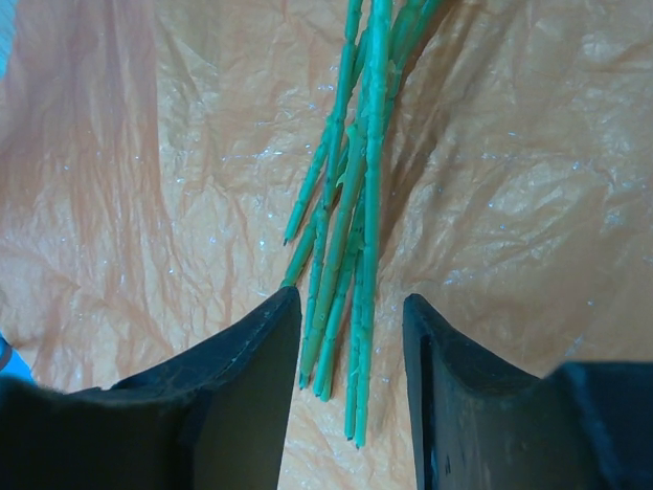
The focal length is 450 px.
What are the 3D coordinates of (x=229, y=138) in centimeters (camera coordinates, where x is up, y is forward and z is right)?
(5.1, 21.9, -4.5)

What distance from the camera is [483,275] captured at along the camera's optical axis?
157mm

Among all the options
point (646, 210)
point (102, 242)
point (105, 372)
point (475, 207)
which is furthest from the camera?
point (105, 372)

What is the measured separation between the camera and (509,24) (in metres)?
0.14

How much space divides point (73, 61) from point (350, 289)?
0.723 ft

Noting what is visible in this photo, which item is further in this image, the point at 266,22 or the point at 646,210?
the point at 266,22

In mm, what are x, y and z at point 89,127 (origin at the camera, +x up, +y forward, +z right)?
(71, 283, -142)

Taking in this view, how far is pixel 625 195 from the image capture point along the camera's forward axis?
0.13 meters

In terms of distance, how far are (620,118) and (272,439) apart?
0.434 feet

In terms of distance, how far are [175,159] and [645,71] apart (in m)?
0.21

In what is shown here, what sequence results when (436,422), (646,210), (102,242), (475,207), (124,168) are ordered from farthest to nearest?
1. (102,242)
2. (124,168)
3. (475,207)
4. (646,210)
5. (436,422)

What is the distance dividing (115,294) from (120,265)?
0.02 meters

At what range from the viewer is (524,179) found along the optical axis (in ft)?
0.47

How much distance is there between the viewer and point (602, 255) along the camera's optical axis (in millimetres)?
133

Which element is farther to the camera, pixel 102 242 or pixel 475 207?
pixel 102 242

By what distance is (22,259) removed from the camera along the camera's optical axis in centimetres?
36.1

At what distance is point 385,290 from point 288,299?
0.204 feet

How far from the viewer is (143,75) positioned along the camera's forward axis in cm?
23.7

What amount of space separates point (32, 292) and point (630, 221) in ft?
1.30

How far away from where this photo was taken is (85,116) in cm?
28.2

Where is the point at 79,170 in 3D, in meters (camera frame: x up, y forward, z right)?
(0.048, 0.301, -0.157)

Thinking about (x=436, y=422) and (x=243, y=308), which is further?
(x=243, y=308)

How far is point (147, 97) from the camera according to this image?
0.784 feet
